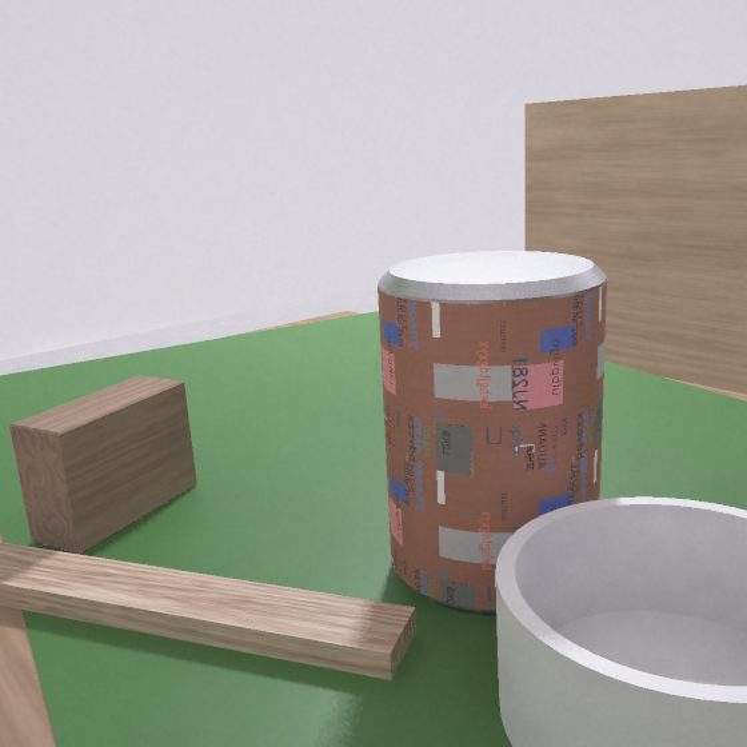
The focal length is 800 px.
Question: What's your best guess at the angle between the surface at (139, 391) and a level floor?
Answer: approximately 2 deg

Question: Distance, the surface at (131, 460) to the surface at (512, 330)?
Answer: approximately 183 millimeters

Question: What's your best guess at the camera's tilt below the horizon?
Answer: approximately 16 deg

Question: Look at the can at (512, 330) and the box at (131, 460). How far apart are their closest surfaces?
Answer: approximately 113 millimeters

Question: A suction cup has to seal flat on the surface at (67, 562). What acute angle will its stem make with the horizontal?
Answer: approximately 90 deg

